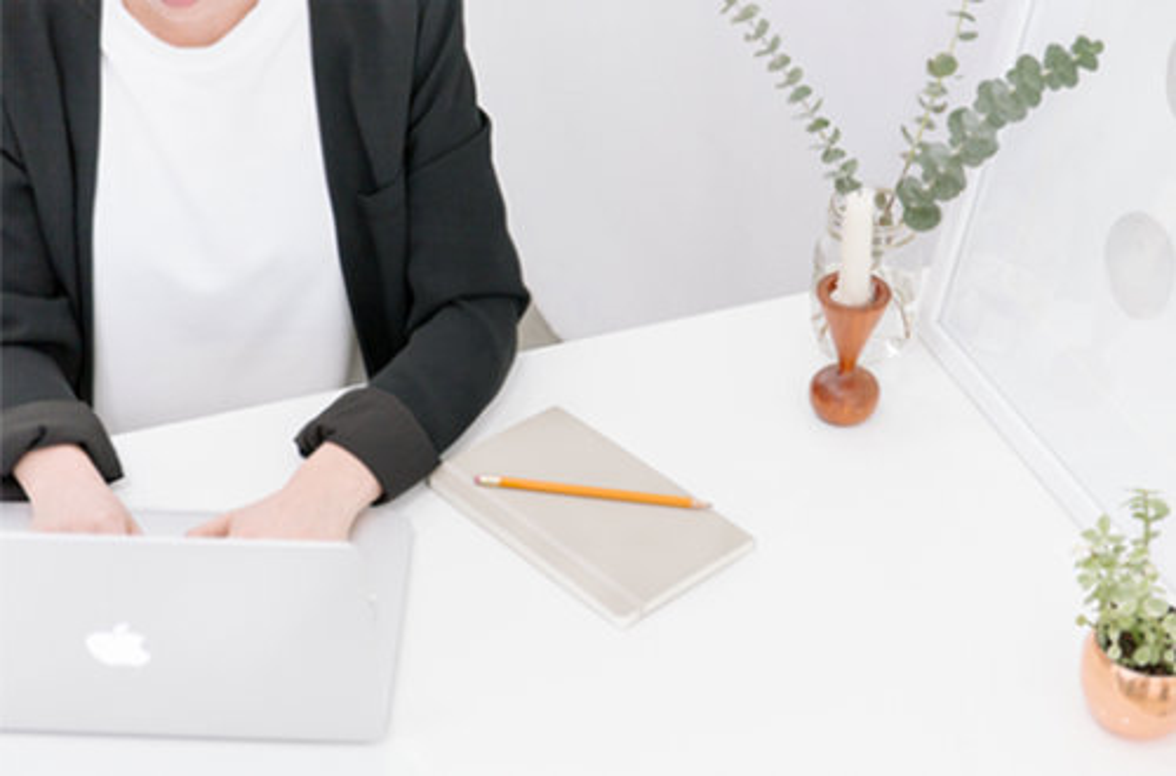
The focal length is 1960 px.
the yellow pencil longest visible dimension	19 centimetres.
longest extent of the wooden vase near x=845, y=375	12 centimetres.
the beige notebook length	22 centimetres.
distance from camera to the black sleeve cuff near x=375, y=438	153 centimetres.
